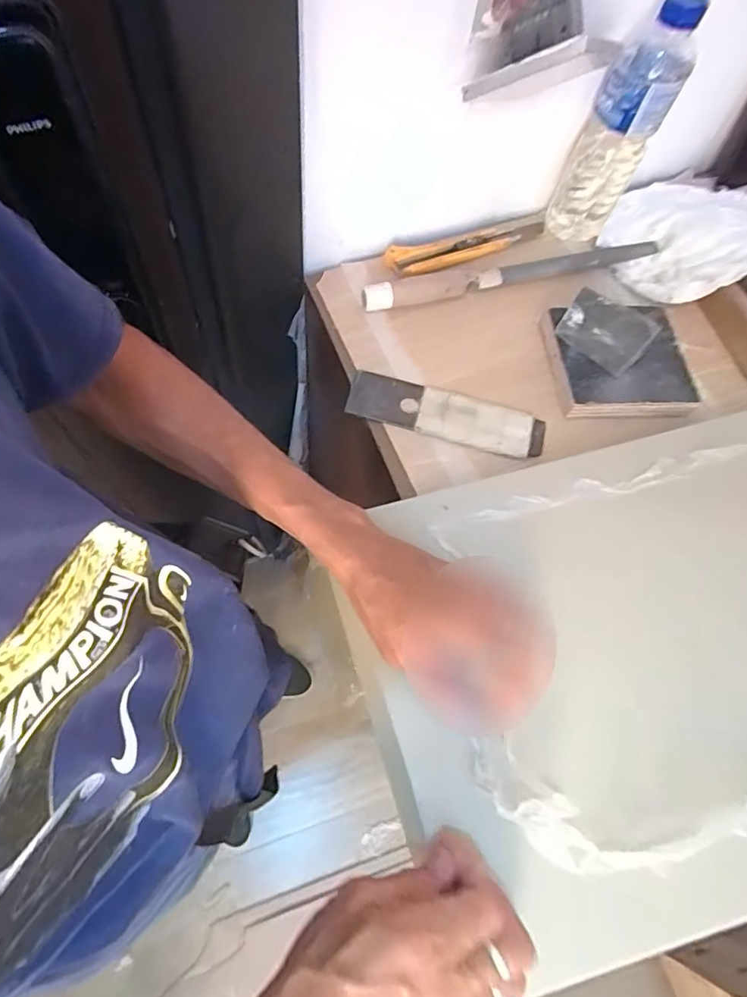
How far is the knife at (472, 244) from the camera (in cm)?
60.2
